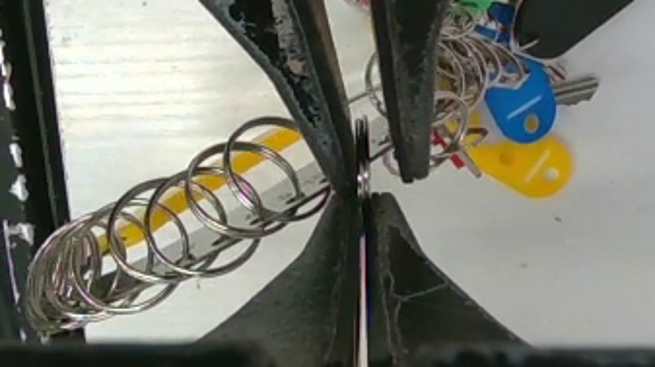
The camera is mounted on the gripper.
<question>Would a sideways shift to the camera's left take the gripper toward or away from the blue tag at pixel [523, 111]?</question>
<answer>away from</answer>
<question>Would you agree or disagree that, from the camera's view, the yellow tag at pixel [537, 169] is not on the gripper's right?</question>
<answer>disagree</answer>
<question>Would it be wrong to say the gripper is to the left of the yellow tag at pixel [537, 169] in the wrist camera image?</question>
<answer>no</answer>
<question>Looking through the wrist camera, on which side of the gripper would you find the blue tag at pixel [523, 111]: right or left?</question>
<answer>right</answer>
